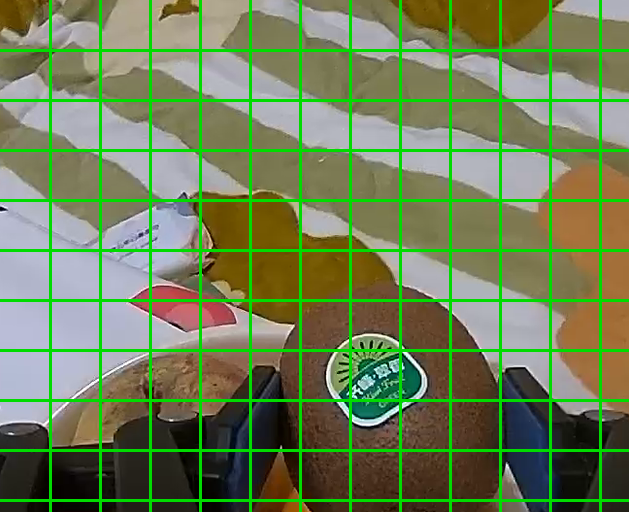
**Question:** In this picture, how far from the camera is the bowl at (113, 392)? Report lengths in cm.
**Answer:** Around 24.1 cm.

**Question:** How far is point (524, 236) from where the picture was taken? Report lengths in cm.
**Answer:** 53.4 cm or so.

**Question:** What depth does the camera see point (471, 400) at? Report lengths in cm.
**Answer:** Roughly 12.8 cm from the viewpoint.

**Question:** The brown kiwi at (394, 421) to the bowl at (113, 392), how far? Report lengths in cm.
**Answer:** My estimate is 14.4 cm.

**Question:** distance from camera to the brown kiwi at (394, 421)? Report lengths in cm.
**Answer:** 12.5 cm.

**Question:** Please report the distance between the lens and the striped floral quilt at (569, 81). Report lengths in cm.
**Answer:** Approximately 63.5 cm.

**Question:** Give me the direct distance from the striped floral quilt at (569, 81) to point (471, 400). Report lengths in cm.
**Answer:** I get 58.0 cm.

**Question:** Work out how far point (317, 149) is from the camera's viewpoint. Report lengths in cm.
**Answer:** It's 69.3 cm away.

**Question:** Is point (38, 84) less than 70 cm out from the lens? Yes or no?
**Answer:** no

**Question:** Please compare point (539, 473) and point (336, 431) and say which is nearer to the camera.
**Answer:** Point (539, 473) is closer to the camera.

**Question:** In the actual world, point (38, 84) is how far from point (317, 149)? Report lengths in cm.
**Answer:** Around 44.9 cm, point to point.

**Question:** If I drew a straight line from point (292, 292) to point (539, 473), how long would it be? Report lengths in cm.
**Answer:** roughly 47.6 cm

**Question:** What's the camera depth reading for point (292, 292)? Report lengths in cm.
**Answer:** About 57.7 cm.

